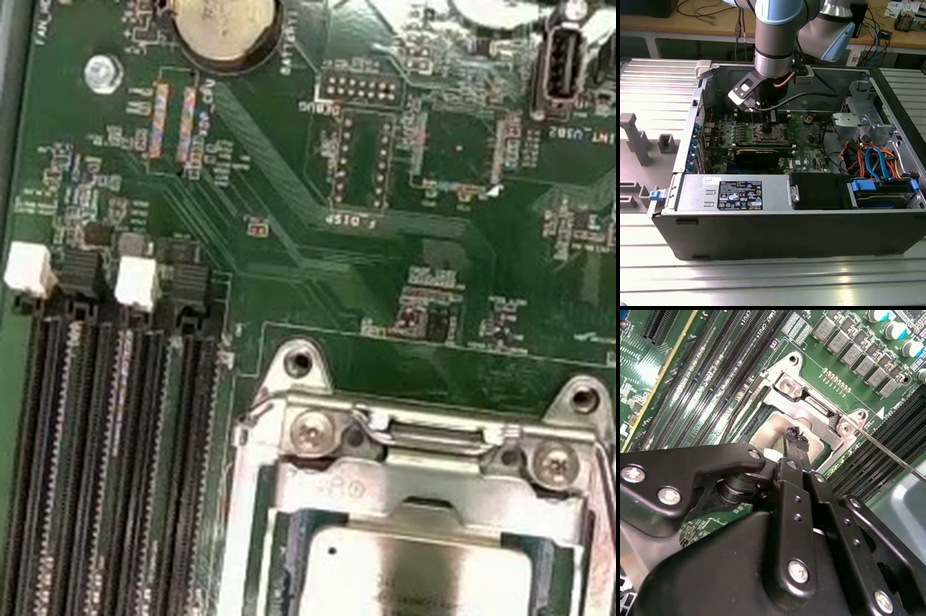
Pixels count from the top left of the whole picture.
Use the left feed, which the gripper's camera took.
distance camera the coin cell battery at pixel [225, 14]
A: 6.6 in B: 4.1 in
A
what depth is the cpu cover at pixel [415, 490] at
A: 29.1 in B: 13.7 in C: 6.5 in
C
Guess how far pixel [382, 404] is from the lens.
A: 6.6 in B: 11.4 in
A
